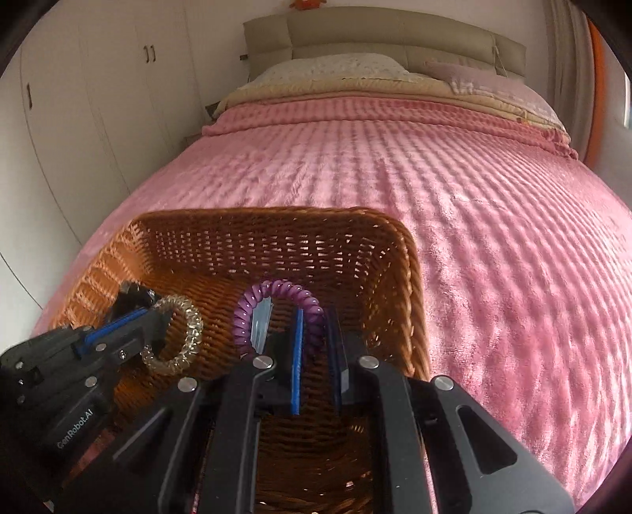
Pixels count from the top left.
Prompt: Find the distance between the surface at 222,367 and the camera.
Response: Approx. 14.7 cm

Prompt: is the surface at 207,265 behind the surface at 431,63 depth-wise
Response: No

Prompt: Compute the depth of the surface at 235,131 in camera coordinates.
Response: Approx. 68.2 cm

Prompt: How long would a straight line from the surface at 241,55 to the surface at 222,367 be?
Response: Approx. 183.7 cm

